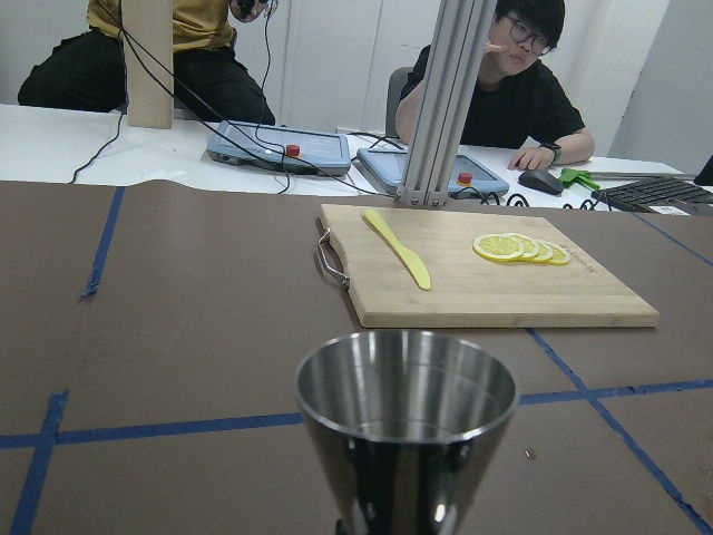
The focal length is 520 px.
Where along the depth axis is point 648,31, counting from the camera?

Approximately 2143 mm.

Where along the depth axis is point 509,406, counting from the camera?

Approximately 115 mm.

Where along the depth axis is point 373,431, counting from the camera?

Approximately 143 mm.

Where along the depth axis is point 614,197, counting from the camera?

Approximately 1220 mm.

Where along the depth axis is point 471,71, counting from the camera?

Approximately 652 mm.

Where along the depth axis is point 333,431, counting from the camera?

Approximately 106 mm.

